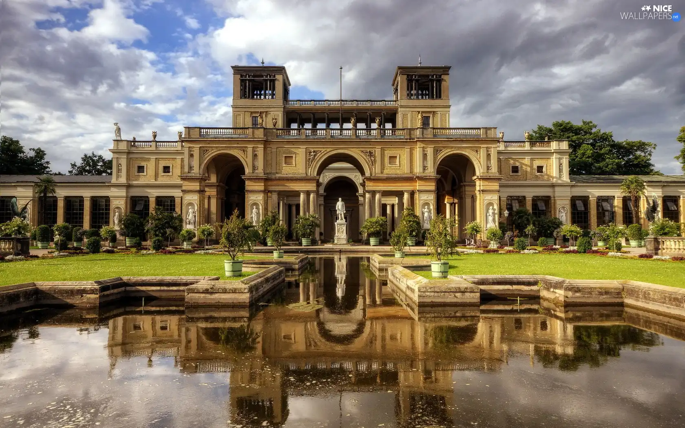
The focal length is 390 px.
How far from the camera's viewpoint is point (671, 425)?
394 centimetres

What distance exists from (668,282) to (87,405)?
1297 centimetres

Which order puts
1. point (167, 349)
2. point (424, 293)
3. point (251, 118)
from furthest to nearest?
point (251, 118) > point (424, 293) > point (167, 349)

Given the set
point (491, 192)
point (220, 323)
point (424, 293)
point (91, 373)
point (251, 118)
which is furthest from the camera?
point (251, 118)

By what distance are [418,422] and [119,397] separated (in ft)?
11.4

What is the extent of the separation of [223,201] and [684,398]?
40041 millimetres

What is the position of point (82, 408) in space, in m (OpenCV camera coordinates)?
(-2.86, 2.15, 4.30)

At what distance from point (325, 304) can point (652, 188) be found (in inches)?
1815

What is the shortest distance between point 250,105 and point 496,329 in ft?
131

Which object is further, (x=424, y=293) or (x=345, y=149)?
(x=345, y=149)

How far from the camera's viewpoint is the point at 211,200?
125ft

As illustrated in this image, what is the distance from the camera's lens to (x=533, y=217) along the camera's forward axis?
36.5m

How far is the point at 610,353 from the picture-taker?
20.5ft

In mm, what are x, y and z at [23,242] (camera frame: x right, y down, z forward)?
(-17728, 1573, 21656)

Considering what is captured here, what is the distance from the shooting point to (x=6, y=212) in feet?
136

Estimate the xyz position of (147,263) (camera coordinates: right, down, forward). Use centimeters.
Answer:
(-850, 215, 1705)

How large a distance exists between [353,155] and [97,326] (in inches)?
1177

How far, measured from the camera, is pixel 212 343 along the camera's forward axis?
674 centimetres

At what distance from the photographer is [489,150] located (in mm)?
35688

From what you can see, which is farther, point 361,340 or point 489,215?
point 489,215

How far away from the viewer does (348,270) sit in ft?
58.8

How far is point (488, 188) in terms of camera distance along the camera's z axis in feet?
116
